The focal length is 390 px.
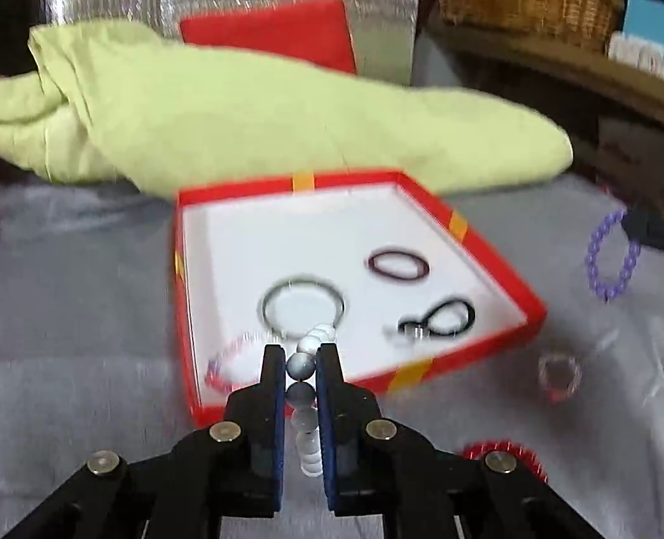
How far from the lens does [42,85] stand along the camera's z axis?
0.33 m

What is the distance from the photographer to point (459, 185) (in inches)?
19.38

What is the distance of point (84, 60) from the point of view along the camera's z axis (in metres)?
0.34

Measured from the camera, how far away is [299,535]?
0.552 feet

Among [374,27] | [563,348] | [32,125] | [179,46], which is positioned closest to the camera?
[563,348]

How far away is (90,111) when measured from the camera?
32.2cm

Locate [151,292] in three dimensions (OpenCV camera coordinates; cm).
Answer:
(-15.4, 2.0, 30.8)

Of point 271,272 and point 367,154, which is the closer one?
point 271,272

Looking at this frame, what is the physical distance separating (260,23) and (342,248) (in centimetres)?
72.6

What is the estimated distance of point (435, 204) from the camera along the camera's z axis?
40.9cm

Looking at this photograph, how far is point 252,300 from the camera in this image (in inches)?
12.05

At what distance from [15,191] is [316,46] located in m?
0.74

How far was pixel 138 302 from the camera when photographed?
29.6 centimetres

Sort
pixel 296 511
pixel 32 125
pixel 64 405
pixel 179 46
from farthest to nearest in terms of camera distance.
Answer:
pixel 179 46 → pixel 32 125 → pixel 64 405 → pixel 296 511

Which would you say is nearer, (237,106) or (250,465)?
(250,465)

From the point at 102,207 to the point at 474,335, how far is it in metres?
0.43

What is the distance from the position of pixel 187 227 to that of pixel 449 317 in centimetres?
26.6

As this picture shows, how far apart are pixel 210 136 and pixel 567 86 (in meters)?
1.02

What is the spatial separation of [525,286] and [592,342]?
0.09m

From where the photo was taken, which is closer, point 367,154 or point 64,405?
point 64,405

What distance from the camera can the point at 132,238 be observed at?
0.37m

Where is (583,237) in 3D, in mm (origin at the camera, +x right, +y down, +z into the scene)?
(343, -39, 449)

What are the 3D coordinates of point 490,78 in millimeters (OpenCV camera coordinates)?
(517, -596, 1063)
